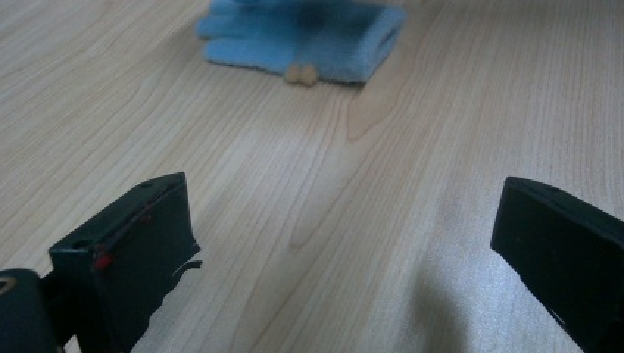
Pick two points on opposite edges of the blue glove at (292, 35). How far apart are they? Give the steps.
True size: about 12.5 cm
Endpoints: (198, 25), (392, 47)
Apparent size = sqrt((392 - 198)^2 + (47 - 25)^2) = 195 px
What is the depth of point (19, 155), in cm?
16.5
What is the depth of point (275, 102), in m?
0.172
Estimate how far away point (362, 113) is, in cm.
16.3
